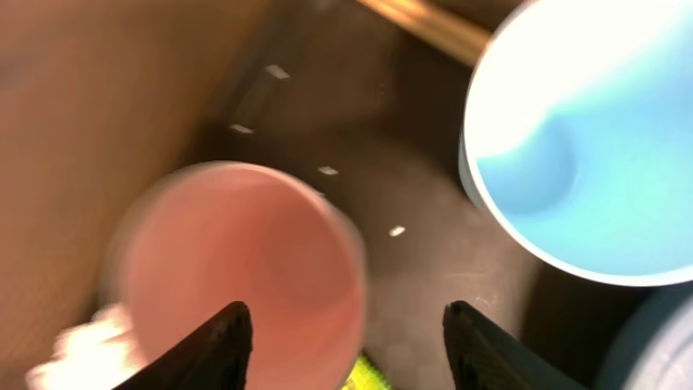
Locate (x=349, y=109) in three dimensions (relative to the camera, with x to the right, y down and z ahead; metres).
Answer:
(0.000, -0.045, 0.183)

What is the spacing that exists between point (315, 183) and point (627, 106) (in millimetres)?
132

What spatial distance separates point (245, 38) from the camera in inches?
7.75

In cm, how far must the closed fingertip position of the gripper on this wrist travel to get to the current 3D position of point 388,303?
8.5

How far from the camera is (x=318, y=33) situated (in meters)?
0.188

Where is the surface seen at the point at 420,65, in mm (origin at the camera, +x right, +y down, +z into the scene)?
(36, -66, 178)

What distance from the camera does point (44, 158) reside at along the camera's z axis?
0.216 metres

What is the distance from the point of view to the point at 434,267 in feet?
0.564

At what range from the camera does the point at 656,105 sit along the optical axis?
4.17 inches

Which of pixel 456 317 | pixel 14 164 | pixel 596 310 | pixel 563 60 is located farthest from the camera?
pixel 14 164

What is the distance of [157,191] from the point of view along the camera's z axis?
0.201 metres

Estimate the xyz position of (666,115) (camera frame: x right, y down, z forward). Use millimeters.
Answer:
(96, -24, 105)

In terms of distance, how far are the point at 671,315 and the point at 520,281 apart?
0.193 feet

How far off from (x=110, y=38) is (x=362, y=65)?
15.7cm

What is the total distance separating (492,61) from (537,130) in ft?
0.281

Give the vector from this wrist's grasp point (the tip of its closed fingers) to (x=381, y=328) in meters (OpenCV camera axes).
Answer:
(0.017, 0.032, 0.079)

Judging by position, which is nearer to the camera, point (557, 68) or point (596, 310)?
point (557, 68)

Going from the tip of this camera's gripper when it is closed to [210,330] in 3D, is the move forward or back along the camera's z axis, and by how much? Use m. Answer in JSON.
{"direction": "back", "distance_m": 0.021}

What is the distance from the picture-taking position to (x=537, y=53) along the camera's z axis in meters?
0.106

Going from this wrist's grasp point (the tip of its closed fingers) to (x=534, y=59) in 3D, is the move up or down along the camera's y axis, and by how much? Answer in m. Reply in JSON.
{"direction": "up", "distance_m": 0.077}

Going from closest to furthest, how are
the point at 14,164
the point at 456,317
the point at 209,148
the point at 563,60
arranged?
the point at 456,317, the point at 563,60, the point at 209,148, the point at 14,164

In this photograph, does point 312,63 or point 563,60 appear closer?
point 563,60

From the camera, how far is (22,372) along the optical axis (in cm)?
21.1

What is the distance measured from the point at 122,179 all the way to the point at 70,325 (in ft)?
0.303

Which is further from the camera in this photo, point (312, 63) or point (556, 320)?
point (312, 63)

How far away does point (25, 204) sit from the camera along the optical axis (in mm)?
217

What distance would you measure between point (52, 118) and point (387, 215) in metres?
0.215
